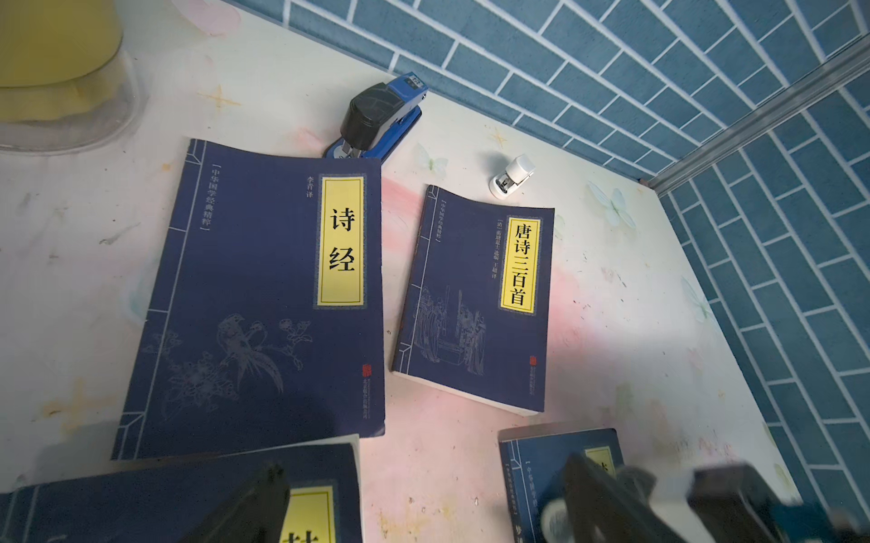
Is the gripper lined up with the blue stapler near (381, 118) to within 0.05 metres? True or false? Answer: False.
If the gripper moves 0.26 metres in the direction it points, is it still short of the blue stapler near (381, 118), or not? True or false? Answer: False.
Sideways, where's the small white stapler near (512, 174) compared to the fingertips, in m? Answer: right by 0.096
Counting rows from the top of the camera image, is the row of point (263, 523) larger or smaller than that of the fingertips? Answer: Larger.
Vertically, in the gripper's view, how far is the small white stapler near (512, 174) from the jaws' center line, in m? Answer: up by 0.042
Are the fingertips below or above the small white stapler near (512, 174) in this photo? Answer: Below.
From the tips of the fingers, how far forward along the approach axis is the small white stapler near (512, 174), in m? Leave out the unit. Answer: 0.291
